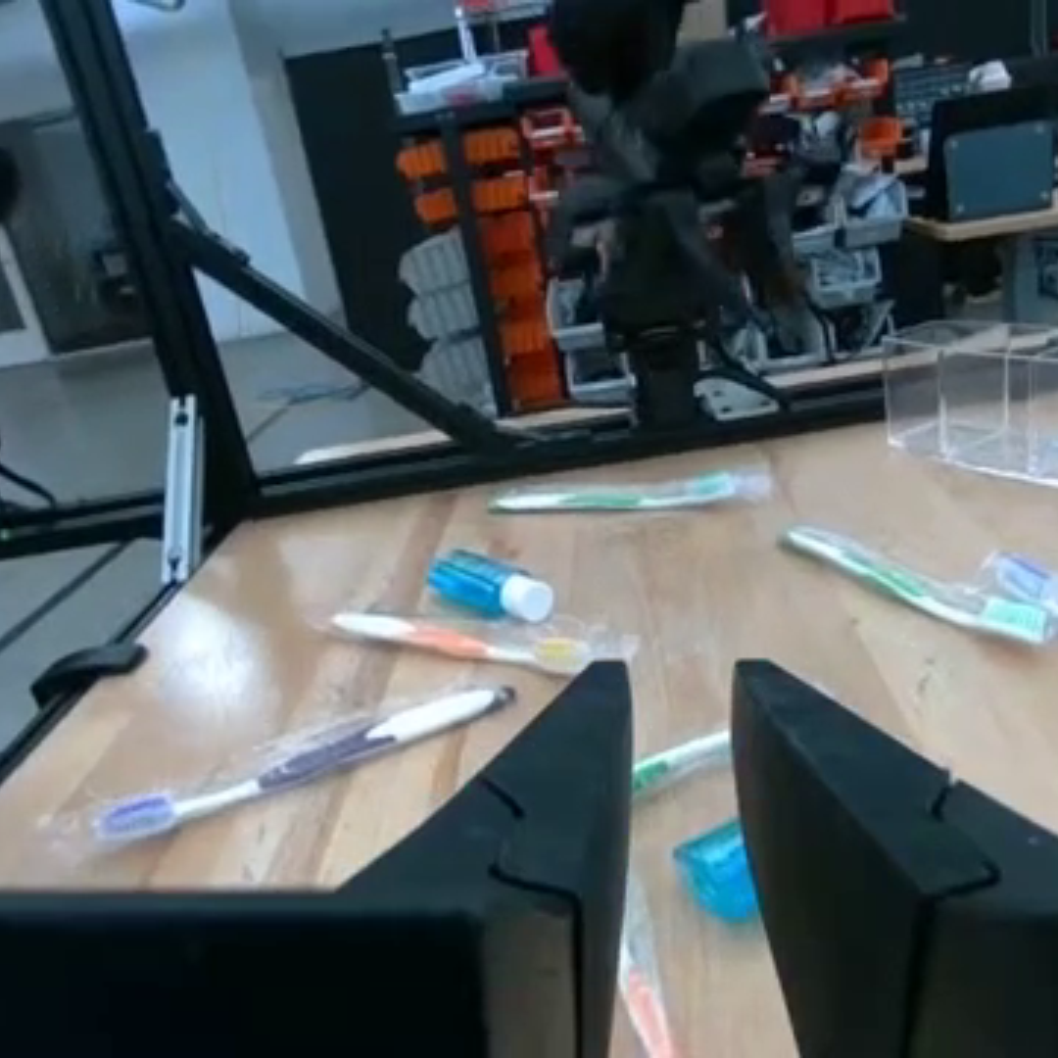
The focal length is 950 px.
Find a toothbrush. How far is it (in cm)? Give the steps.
Location: (154, 812)
Edges: (95, 834), (514, 694)
Apparent size = sqrt((514 - 95)**2 + (834 - 694)**2) = 442 px
Real size ~ 18.5 cm
Distance from the camera = focal length * real size / apparent size = 950 * 18.5 / 442 = 39.8 cm
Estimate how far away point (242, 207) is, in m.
4.788
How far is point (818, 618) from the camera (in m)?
0.473
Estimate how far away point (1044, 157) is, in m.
2.155
